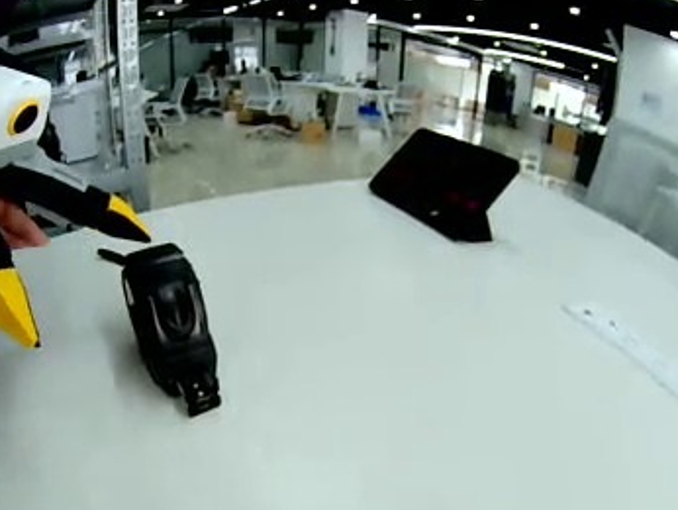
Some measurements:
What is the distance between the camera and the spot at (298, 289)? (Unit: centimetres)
Estimated at 38.6 centimetres.

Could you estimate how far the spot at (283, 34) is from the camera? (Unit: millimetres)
5322 millimetres from the camera.

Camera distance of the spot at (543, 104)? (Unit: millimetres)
5216 millimetres or so.

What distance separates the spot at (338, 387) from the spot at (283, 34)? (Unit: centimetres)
I'd say 605.9 centimetres.

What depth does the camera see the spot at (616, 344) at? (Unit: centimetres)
Depth: 36.6 centimetres.

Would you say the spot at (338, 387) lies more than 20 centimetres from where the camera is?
yes

